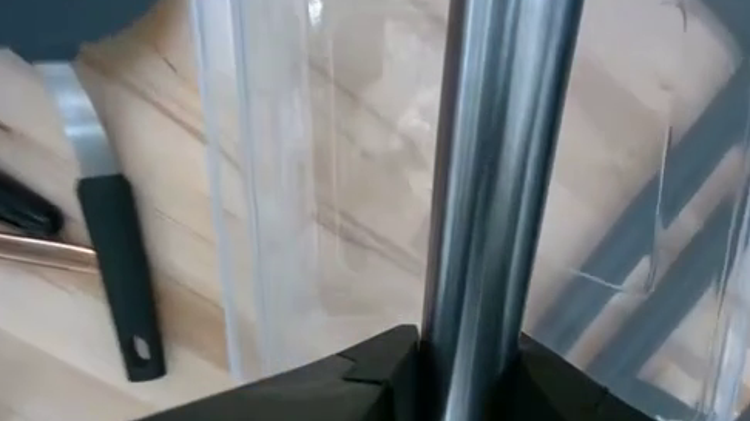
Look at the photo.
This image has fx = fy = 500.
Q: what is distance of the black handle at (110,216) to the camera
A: Roughly 267 mm.
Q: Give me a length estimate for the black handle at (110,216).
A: Roughly 117 mm.
